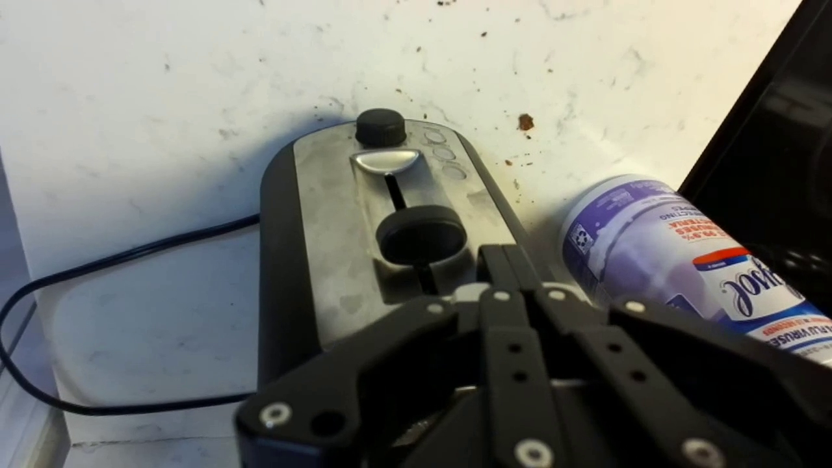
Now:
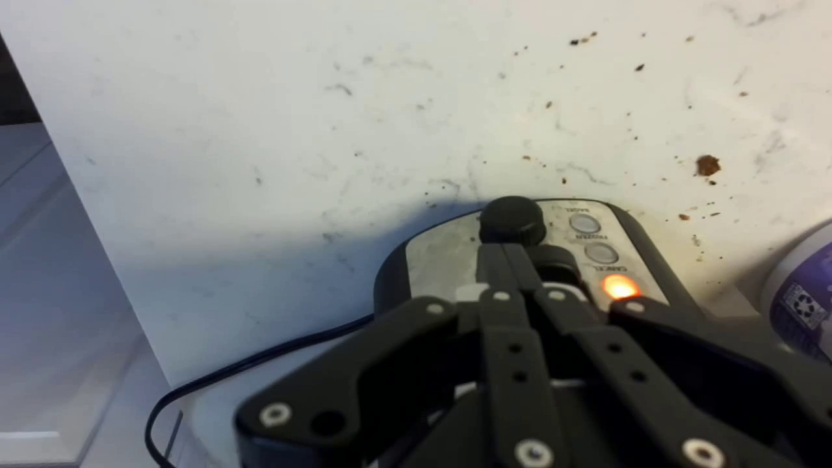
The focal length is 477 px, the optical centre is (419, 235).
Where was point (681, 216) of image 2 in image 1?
[507, 161]
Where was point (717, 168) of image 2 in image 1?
[532, 125]
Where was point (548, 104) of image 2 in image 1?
[418, 48]
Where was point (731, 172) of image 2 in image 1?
[541, 131]
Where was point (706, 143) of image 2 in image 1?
[525, 104]
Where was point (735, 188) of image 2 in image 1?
[543, 145]
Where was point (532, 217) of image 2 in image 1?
[395, 122]
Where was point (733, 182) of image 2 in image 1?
[542, 139]
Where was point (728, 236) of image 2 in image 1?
[538, 184]
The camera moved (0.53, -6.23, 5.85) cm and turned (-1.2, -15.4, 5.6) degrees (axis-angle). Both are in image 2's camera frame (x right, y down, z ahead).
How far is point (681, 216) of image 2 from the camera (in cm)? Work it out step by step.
In image 1: (507, 161)
Lens distortion: small
With the camera's turn undone = (507, 161) rotated by (1.2, 15.4, -5.6) degrees = (641, 128)
Shift in y = 128 − 216 = -88 px
Pixels from centre = 128 − 235 = -107 px
Depth = (focal length × move down − pixels from centre × move ahead) ÷ shift = (477 × (-6.23) − (-107) × 5.85) ÷ (-88) = (-2971.71 − (-625.95)) ÷ (-88) = -2345.76 ÷ (-88) = 26.7 cm
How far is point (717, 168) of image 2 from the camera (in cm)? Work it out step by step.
In image 1: (532, 125)
Lens distortion: small
With the camera's turn undone = (532, 125) rotated by (1.2, 15.4, -5.6) degrees = (668, 84)
Shift in y = 84 − 168 = -84 px
Pixels from centre = 84 − 235 = -151 px
Depth = (focal length × move down − pixels from centre × move ahead) ÷ shift = (477 × (-6.23) − (-151) × 5.85) ÷ (-84) = (-2971.71 − (-883.35)) ÷ (-84) = -2088.36 ÷ (-84) = 24.9 cm
